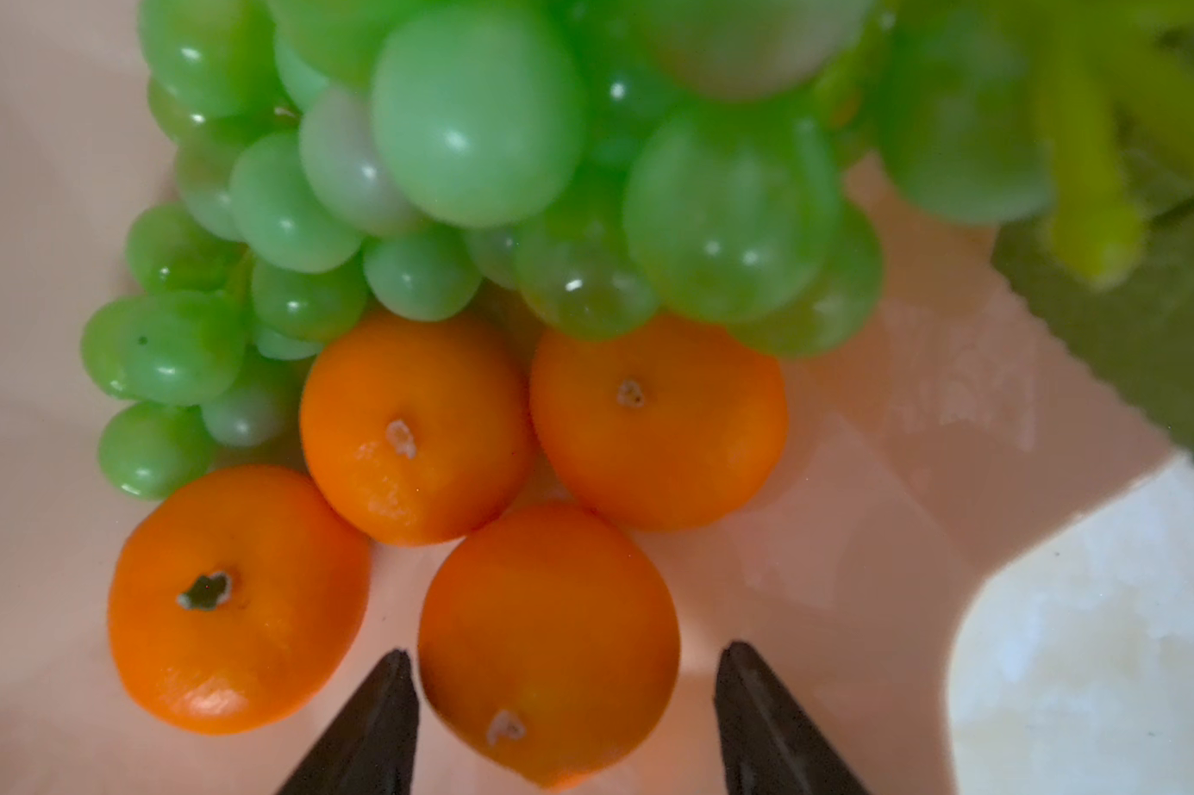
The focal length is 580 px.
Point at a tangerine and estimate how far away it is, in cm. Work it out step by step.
Position in the image: (240, 582)
Edges: (150, 515), (317, 690)
Span in the image = sqrt((317 - 150)^2 + (690 - 515)^2) = 242 px
Physical span: about 4.1 cm
Depth = focal length * physical span / span in the image = 580 * 4.1 / 242 = 9.8 cm
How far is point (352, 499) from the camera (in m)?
0.103
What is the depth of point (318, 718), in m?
0.116
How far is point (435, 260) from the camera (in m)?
0.084
